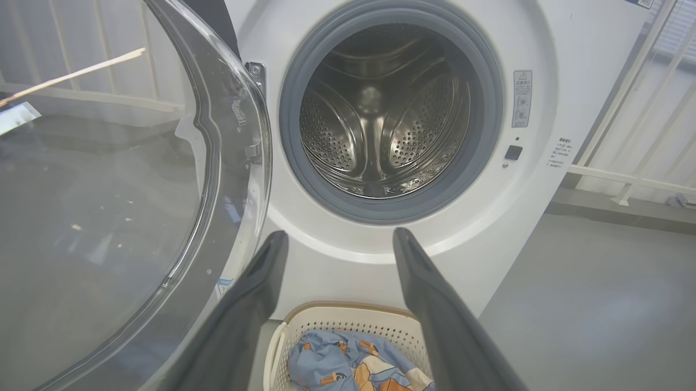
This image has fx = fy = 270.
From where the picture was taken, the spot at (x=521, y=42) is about 33.2 centimeters away.
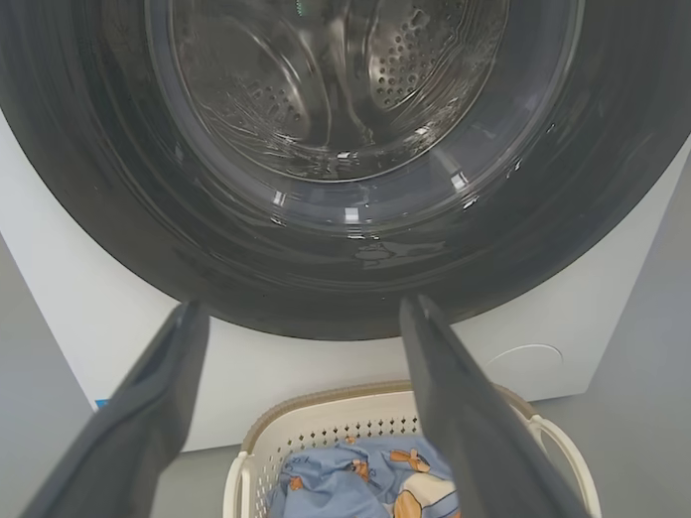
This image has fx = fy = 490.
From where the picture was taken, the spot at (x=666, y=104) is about 34.1 centimeters away.
